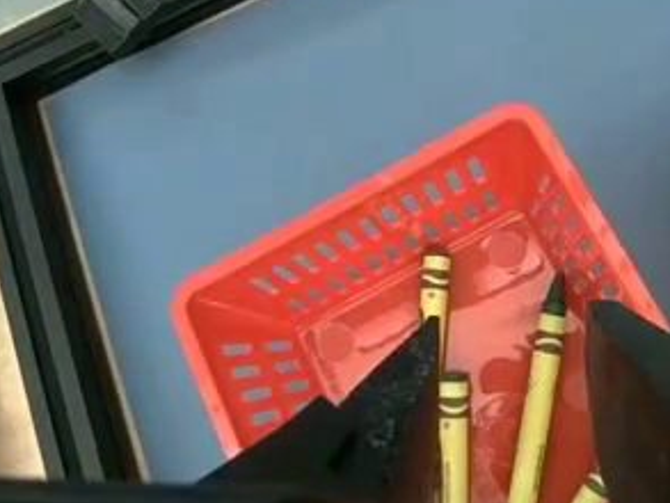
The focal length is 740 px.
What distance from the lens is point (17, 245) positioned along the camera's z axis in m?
0.279

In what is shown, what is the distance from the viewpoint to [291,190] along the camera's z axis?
0.885 ft

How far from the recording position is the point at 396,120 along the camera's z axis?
0.263 m

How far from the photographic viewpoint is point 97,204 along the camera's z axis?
291 millimetres

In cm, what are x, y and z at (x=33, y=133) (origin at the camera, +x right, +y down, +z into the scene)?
(-11.3, -4.5, 29.4)

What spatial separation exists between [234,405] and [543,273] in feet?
0.346

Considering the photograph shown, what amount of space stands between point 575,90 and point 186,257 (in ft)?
0.495

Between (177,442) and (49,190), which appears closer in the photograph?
(177,442)

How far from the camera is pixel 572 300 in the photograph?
0.762ft

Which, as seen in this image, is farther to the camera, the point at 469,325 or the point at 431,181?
the point at 469,325

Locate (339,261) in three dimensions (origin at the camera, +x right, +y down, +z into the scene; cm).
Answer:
(0.2, 0.3, 23.0)

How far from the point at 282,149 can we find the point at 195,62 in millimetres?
51

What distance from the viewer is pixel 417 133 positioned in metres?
0.260

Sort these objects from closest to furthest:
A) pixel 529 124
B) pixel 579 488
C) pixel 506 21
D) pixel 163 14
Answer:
pixel 529 124
pixel 579 488
pixel 506 21
pixel 163 14

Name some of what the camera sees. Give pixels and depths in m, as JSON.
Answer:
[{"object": "red tray", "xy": [296, 328], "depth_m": 0.250}]

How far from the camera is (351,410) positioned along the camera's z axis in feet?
0.237

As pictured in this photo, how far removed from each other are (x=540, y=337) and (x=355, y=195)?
0.076 m

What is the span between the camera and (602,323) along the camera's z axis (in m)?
0.093
